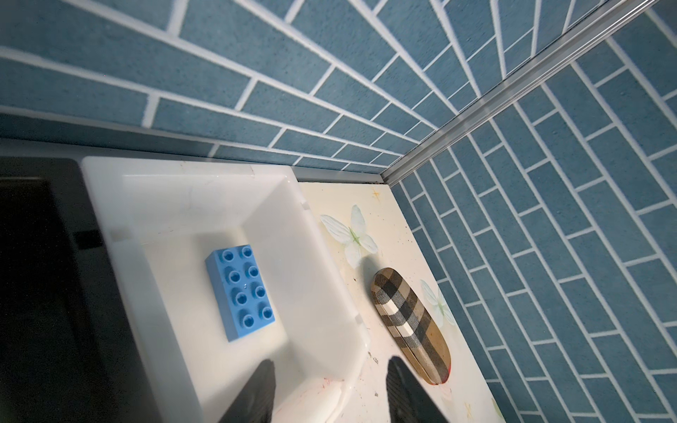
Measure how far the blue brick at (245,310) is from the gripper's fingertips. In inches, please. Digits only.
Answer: 4.1
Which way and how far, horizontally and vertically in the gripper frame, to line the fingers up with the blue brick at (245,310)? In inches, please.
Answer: left by 2.5, down by 1.8
